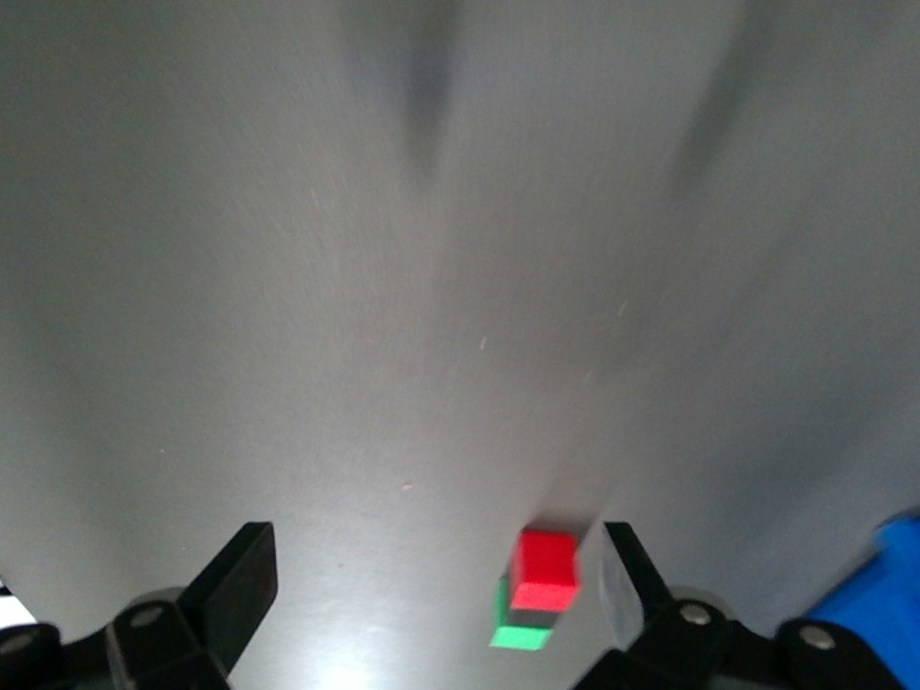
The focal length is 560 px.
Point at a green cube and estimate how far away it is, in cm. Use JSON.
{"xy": [509, 636], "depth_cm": 38.6}
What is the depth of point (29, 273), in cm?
23.9
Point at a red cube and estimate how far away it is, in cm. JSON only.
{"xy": [544, 571], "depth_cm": 34.1}
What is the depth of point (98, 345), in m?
0.265
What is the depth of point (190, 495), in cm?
34.5
